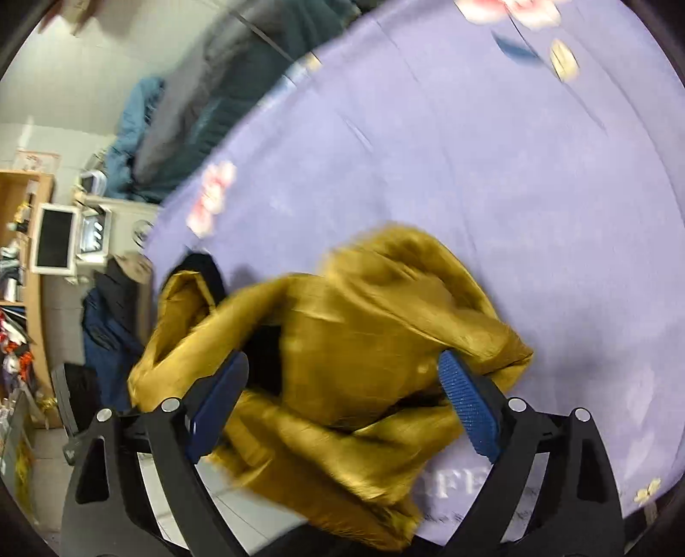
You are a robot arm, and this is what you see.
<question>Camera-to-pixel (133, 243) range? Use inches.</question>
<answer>38.7 in</answer>
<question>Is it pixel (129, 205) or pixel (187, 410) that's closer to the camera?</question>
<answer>pixel (187, 410)</answer>
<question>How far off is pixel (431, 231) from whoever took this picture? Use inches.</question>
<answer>9.2 in</answer>
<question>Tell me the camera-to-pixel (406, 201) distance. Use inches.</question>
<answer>9.8 in</answer>
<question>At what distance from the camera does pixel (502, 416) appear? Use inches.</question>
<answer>2.5 in</answer>
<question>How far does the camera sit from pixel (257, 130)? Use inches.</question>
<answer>16.8 in</answer>
